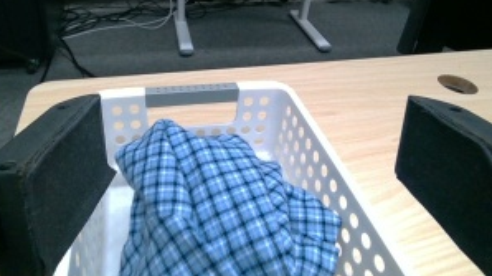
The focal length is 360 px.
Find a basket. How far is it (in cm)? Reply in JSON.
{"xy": [274, 124], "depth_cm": 33.1}
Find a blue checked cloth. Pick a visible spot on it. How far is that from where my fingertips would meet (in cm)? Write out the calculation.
Where the fingertips would meet: at (249, 119), depth ≈ 11.4 cm
Blue checked cloth: at (233, 232), depth ≈ 18.6 cm
Forward = object depth − fingertip depth = 18.6 − 11.4 = 7.2 cm
Right of the fingertips ≈ -0.2 cm
Down from the fingertips ≈ 6.3 cm
Total distance = √(forward² + right² + down²) = √(7.2² + (-0.2)² + 6.3²) = 9.6 cm
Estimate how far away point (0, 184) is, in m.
0.060
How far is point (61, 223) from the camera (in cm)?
7.2
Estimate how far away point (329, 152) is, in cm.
24.9
